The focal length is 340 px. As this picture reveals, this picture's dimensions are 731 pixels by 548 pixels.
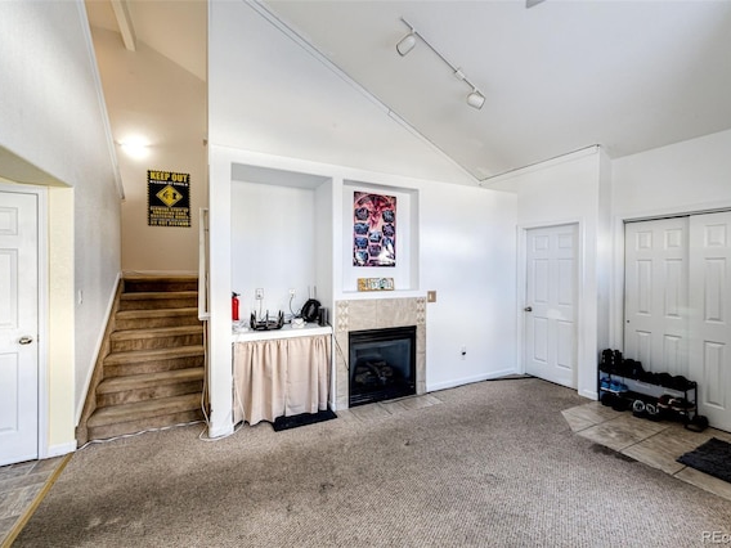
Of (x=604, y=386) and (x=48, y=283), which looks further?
(x=604, y=386)

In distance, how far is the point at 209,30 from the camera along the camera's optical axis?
3.22 m

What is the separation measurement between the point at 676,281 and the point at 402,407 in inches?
126

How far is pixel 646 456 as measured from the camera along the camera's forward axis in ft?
8.70

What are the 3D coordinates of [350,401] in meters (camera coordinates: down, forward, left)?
(1.38, 3.64, 0.15)

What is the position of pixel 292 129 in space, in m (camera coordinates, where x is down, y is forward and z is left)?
(-1.52, 3.58, 0.76)

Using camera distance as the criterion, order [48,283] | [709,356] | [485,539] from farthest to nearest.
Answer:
[709,356], [48,283], [485,539]

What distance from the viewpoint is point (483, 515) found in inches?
79.5

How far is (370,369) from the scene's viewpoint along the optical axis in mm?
3861

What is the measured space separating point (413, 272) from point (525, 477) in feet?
7.93

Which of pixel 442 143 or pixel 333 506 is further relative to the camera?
pixel 442 143

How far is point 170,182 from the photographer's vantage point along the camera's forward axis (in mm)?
6043

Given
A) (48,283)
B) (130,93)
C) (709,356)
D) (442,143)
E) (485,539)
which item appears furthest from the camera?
(130,93)

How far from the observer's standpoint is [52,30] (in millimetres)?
2450

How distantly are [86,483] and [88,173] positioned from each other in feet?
8.84

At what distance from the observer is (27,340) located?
262 centimetres

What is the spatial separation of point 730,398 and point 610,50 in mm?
3325

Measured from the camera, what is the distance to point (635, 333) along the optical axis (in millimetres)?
3833

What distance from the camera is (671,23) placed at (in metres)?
2.41

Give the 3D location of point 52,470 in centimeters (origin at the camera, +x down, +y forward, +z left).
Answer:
(143, 252, 228)

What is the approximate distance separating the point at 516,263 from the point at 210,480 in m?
4.39

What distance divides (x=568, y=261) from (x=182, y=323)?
16.0 feet

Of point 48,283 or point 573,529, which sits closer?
point 573,529
